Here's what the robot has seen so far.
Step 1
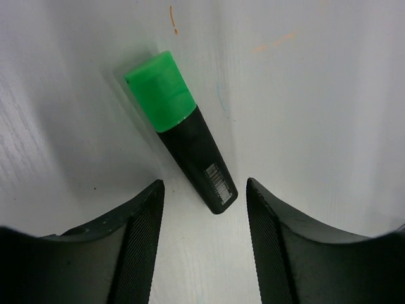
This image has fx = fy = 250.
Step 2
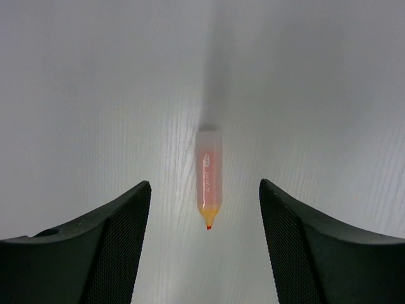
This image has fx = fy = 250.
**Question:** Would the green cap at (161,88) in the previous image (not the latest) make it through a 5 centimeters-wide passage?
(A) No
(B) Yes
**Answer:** B

